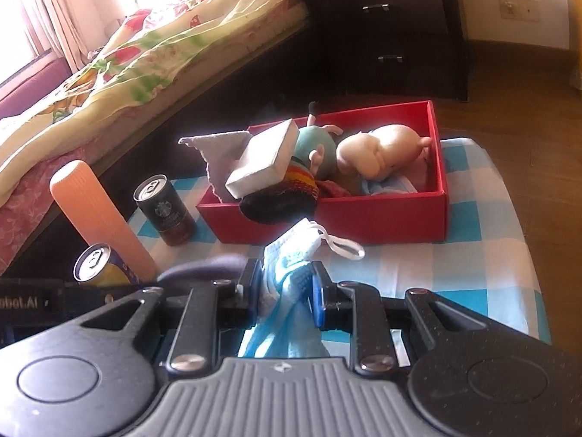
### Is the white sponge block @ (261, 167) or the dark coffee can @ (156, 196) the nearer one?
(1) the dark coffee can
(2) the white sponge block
2

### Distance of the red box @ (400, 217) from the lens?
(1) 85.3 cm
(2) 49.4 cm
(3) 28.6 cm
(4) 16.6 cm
3

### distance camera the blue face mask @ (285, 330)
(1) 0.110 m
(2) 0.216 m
1

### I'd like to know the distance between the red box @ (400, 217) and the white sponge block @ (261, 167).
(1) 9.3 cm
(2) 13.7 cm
2

